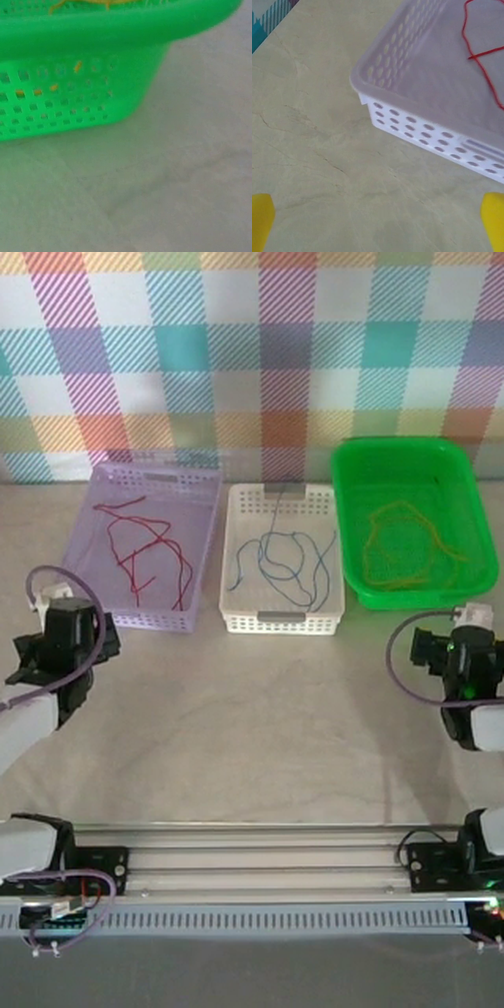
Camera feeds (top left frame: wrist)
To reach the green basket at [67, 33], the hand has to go left.
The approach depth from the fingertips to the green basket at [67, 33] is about 2.3 cm.
